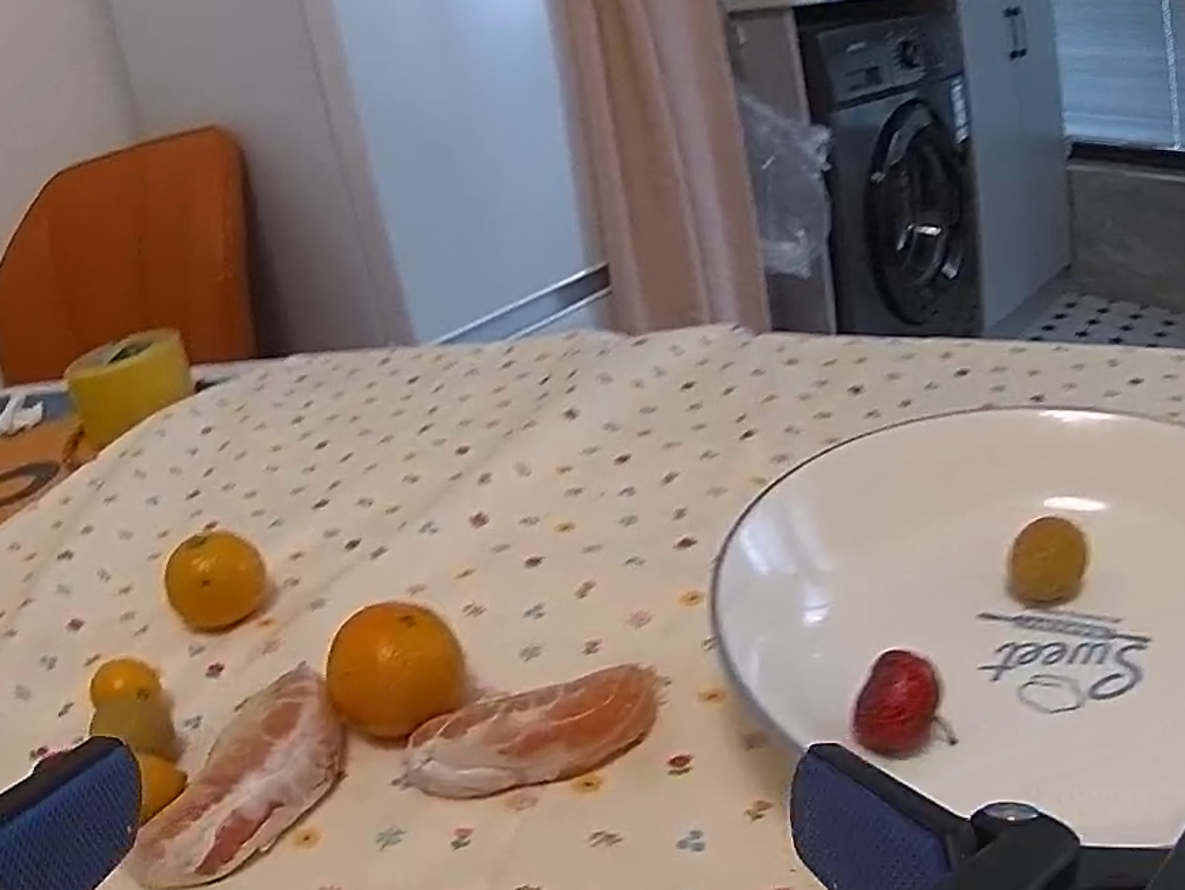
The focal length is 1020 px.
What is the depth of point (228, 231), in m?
1.13
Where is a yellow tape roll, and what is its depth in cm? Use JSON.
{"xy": [132, 376], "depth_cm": 61.2}
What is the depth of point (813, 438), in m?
0.42
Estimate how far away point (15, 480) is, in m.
0.62
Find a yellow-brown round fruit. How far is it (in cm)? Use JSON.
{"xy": [1048, 560], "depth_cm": 27.3}
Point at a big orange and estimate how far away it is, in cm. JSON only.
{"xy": [398, 672], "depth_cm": 29.5}
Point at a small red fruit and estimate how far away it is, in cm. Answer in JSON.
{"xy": [896, 709], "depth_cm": 23.5}
